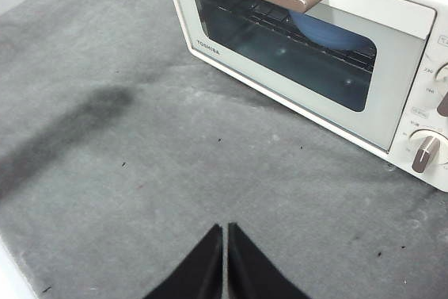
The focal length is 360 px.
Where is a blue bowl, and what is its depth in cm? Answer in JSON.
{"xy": [330, 30], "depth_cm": 30.4}
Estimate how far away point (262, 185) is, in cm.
39.6
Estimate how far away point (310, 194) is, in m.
0.381
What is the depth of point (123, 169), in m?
0.437
